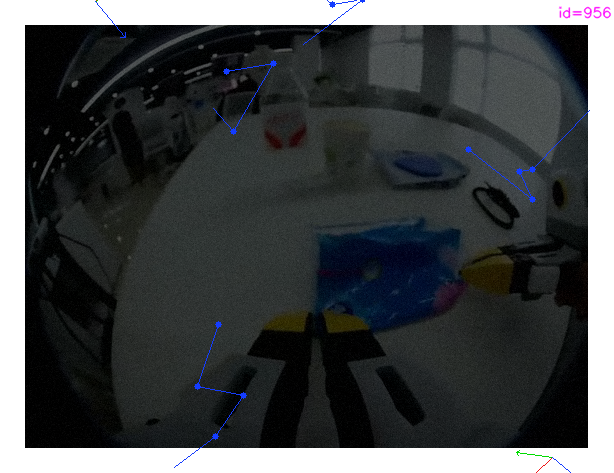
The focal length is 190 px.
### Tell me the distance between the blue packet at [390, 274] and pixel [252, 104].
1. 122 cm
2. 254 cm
2

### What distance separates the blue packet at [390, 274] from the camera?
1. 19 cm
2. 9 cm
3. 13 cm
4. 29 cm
3

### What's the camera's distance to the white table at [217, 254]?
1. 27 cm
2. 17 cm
2

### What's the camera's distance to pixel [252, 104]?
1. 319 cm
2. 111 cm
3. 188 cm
3

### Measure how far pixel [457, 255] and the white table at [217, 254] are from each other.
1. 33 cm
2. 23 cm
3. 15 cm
2

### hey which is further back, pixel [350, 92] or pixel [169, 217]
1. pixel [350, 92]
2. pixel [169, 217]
1

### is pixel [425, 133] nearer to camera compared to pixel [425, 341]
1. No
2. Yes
1

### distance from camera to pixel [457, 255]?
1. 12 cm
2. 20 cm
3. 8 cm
1

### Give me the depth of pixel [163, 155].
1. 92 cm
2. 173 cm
2

